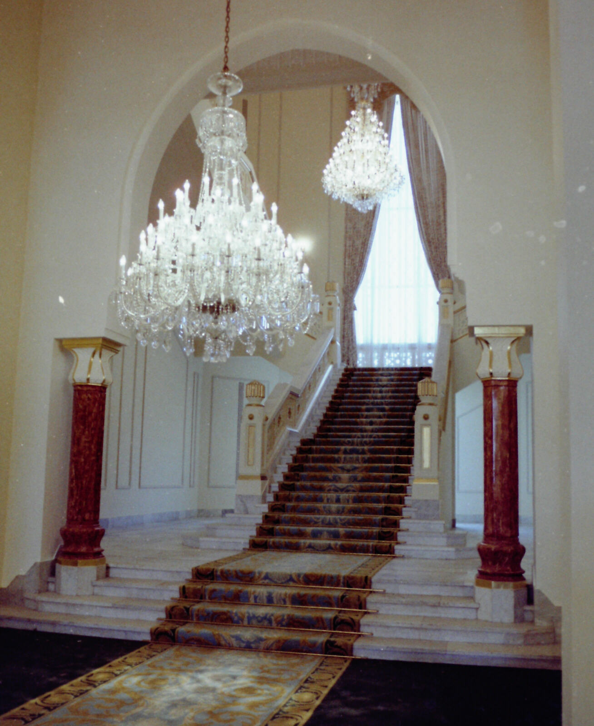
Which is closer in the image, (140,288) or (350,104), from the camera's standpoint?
(140,288)

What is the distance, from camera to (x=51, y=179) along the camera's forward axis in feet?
20.6

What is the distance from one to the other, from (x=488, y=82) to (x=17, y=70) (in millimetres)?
3925

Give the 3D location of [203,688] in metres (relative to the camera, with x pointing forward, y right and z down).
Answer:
(4.02, -0.52, 1.83)

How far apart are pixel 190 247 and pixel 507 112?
263 cm

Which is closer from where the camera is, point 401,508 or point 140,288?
point 140,288

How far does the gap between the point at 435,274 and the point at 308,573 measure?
880 centimetres

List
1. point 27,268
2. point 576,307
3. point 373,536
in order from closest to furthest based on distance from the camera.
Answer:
point 576,307, point 27,268, point 373,536

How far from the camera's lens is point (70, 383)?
6.20 metres

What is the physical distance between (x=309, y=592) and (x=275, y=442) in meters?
4.02

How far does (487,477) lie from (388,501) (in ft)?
10.4

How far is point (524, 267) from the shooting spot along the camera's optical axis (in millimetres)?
5184

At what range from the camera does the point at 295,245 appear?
21.4 feet

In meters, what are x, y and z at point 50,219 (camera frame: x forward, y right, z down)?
(6.22, -2.14, -1.24)

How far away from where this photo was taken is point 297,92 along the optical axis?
49.1ft

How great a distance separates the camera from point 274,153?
586 inches

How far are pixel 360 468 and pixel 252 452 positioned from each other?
1.47 m

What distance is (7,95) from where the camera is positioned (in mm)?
6004

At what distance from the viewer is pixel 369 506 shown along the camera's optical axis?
319 inches

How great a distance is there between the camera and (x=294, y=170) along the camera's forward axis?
581 inches

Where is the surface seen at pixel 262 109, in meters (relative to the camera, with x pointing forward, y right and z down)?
(15.11, -0.72, -5.36)

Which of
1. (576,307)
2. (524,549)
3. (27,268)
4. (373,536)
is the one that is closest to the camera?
(576,307)

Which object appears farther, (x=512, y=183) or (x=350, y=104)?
(x=350, y=104)
